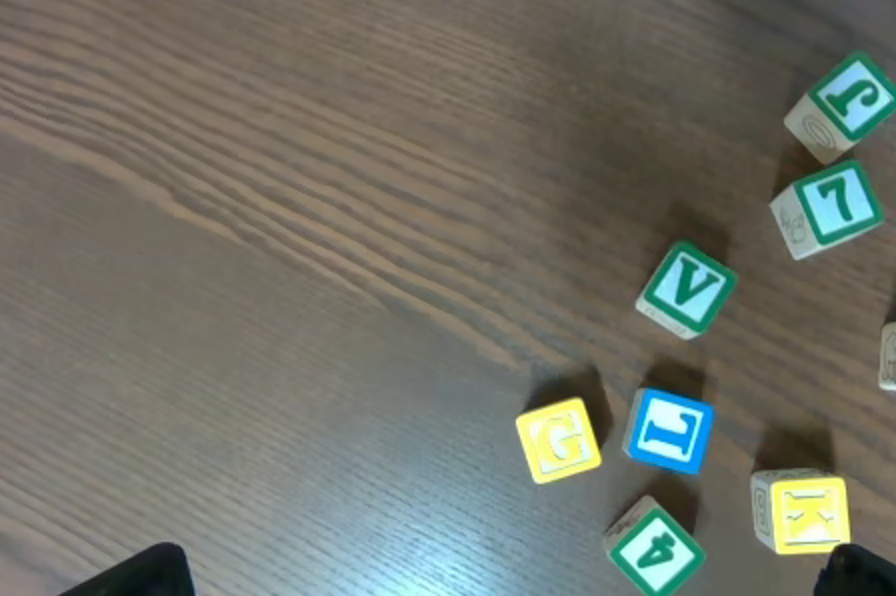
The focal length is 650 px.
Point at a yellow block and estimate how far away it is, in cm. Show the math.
Pixel: (555, 427)
Edges: (524, 451), (593, 430)
Apparent span = √((593 − 524)² + (451 − 430)²) = 72 px
Real span ≈ 3.0 cm
Distance from the camera = focal length × real span ÷ apparent span = 650 × 3.0 ÷ 72 = 27.1 cm
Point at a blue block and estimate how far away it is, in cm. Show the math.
Pixel: (669, 427)
Edges: (631, 421), (706, 441)
Apparent span = √((706 − 631)² + (441 − 421)²) = 78 px
Real span ≈ 3.2 cm
Distance from the camera = focal length × real span ÷ apparent span = 650 × 3.2 ÷ 78 = 26.7 cm
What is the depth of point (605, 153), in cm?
31.0
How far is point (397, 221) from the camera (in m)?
0.32
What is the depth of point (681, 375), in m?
0.30
